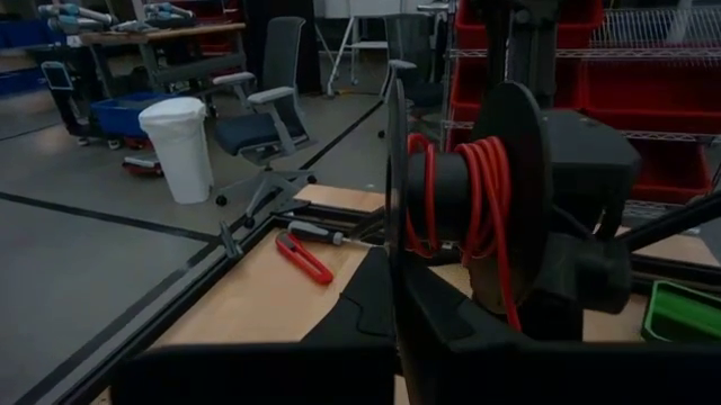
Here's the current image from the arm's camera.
### Estimate the extra distance from the camera to pixel column 436, row 47 compared with the black spool located at column 451, row 189. Answer in a sentence.
The camera's distance to pixel column 436, row 47 is greater than its distance to the black spool located at column 451, row 189 by 2.91 m.

### If I'm looking through this camera, how far away is pixel column 21, row 99? Answer in a sentence.
From the viewpoint of this photo, pixel column 21, row 99 is 4.49 m away.

### At what distance from the camera does pixel column 373, row 158 appear? Answer in a sentence.
The photo places pixel column 373, row 158 at a depth of 3.00 m.

### Depth reading at pixel column 328, row 333? Answer in a sentence.
The distance from the camera to pixel column 328, row 333 is 0.06 m.

### Which of pixel column 181, row 147 and pixel column 376, row 272 is the camera farther from? Answer in a sentence.
Comparing pixel column 181, row 147 with pixel column 376, row 272, the object at greater depth is pixel column 181, row 147.

